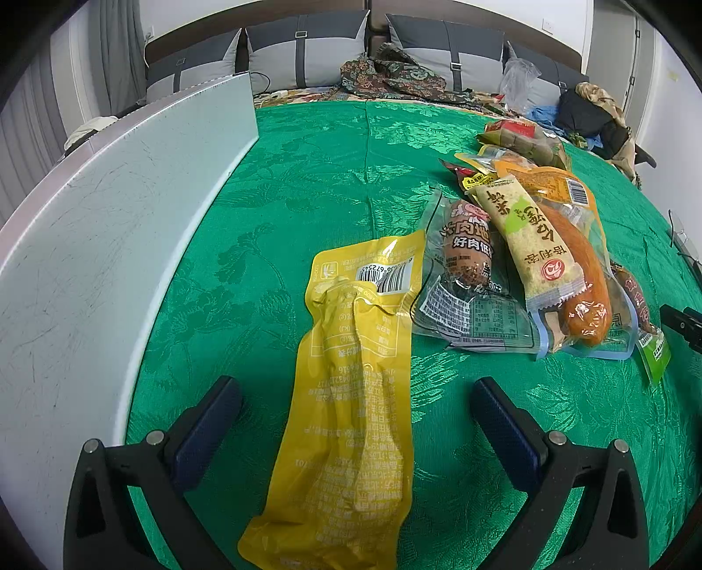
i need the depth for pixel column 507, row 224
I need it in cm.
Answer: 13.4
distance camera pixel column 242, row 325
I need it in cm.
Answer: 12.8
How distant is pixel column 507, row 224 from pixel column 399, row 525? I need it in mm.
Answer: 158
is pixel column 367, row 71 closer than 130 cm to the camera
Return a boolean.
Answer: true
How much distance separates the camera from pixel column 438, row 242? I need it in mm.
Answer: 136
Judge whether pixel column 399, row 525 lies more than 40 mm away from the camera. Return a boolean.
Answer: true
